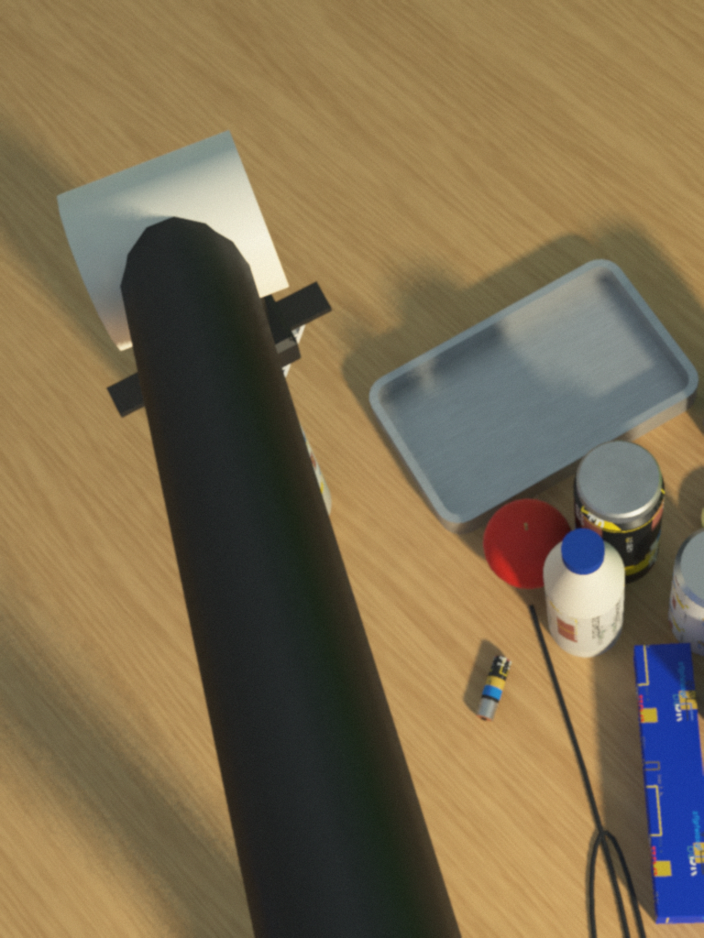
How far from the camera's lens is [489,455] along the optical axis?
1.257m

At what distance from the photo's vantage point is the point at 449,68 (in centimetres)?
142.4

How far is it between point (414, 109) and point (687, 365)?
0.377 m

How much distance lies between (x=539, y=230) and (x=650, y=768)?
0.497m

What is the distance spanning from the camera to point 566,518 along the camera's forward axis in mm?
1228

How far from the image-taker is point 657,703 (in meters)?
1.118

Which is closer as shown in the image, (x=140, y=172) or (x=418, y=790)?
(x=140, y=172)

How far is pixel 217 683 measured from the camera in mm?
492

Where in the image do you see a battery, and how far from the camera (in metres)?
[493,688], 1.167 metres

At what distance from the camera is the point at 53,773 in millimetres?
1209

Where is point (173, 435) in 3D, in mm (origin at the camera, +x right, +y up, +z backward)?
(-68, 13, -573)

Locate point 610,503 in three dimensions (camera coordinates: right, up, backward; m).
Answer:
(0.185, -0.025, -1.070)

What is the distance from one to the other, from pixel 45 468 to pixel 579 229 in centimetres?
51.8

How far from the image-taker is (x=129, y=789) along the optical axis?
1.194 m

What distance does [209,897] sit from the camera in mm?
1151

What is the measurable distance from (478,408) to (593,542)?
265mm

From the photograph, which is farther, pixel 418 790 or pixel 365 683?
pixel 418 790

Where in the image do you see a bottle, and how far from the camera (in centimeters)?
(584, 594), 106.2 centimeters

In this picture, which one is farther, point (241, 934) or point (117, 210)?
point (241, 934)
